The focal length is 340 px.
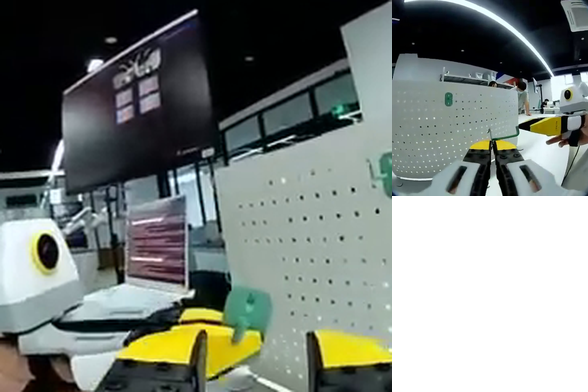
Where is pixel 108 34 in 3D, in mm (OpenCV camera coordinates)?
(-845, -1438, 2786)

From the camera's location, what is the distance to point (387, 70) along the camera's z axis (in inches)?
94.99

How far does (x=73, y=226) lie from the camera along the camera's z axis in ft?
15.238

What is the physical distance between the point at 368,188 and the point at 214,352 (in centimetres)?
23.8

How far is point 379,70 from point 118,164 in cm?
259.4

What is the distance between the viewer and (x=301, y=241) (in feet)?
1.311

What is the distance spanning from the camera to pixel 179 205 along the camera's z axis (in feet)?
2.814

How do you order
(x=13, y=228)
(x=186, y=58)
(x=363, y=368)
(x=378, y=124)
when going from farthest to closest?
(x=186, y=58) > (x=378, y=124) > (x=13, y=228) > (x=363, y=368)

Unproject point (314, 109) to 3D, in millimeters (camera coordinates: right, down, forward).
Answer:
(1466, -1077, 3983)

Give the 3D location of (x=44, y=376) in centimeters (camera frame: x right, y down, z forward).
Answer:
(-9.1, 10.4, 16.3)

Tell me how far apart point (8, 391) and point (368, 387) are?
19.9 cm

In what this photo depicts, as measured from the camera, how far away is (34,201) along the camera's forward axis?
212.14 inches

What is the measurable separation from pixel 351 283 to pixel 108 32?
9.961ft

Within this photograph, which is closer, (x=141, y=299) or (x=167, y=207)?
(x=141, y=299)

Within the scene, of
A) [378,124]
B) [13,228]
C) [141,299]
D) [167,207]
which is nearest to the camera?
[13,228]

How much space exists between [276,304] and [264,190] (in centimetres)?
16.4

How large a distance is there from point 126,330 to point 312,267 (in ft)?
0.878

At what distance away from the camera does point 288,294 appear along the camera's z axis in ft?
1.423

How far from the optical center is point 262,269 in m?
0.474

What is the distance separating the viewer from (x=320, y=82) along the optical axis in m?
3.765

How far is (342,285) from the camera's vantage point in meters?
0.348

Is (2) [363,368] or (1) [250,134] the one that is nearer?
(2) [363,368]

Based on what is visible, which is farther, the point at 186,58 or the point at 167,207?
the point at 167,207
